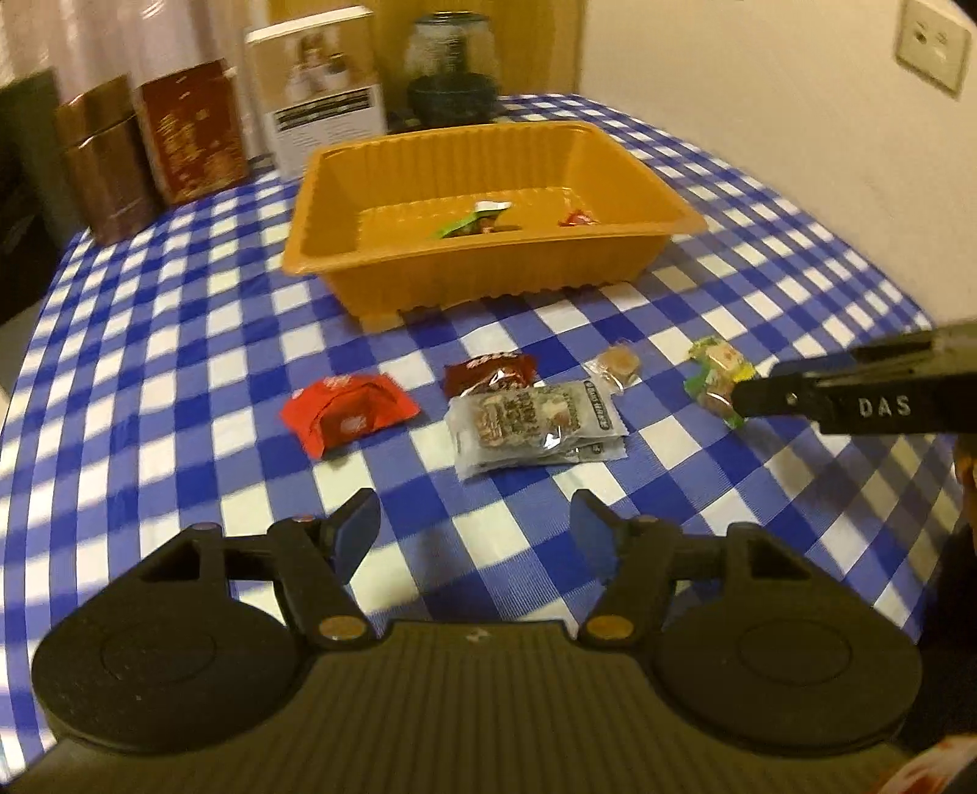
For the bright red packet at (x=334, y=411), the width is 1.4 inches.
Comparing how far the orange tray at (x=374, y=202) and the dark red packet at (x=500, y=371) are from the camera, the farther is the orange tray.
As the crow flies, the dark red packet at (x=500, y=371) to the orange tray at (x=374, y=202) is 9.7 inches.
